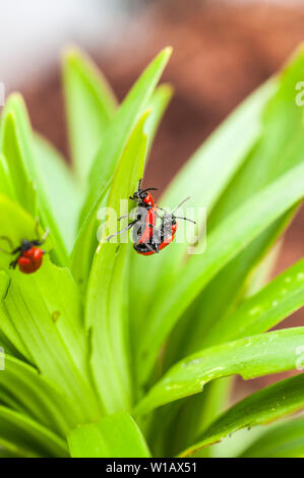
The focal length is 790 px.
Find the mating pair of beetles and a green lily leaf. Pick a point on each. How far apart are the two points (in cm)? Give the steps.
Mating pair of beetles: at (148, 223), depth ~ 9.8 cm
Green lily leaf: at (114, 290), depth ~ 10.3 cm
Difference in the image plane ~ 1.0 cm
Depth difference = 10.3 - 9.8 = 0.5 cm
Straight-line distance = sqrt(difference in the image plane**2 + depth difference**2) = sqrt(1.0**2 + 0.5**2) = 1.1 cm
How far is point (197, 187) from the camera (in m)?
0.13
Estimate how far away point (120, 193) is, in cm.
9.3
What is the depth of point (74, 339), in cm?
10.3
